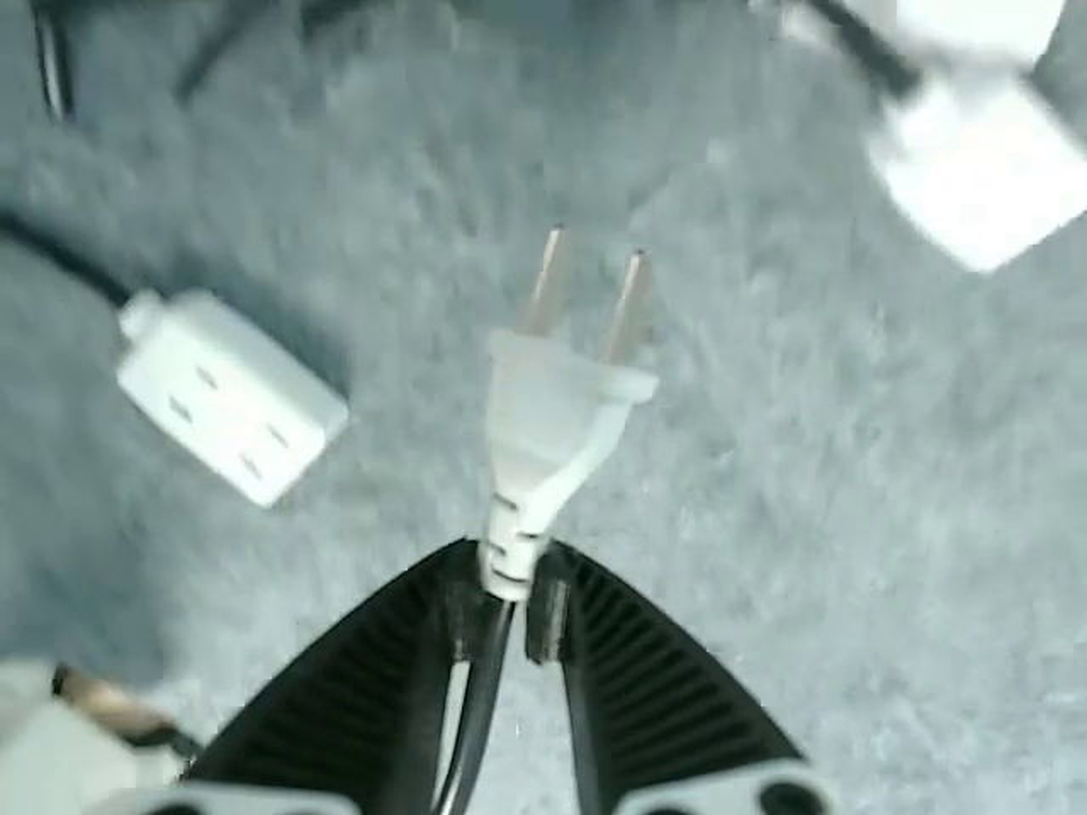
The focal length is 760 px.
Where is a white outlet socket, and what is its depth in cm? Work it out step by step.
Position in the image: (231, 393)
Endpoints: (123, 309), (312, 461)
Apparent size = √((312 - 123)² + (461 - 309)²) = 243 px
Real size ≈ 6.1 cm
Distance from the camera = focal length × real size / apparent size = 760 × 6.1 / 243 = 19.1 cm
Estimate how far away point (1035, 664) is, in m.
0.244
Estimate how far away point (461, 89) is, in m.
0.175
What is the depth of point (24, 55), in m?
0.172
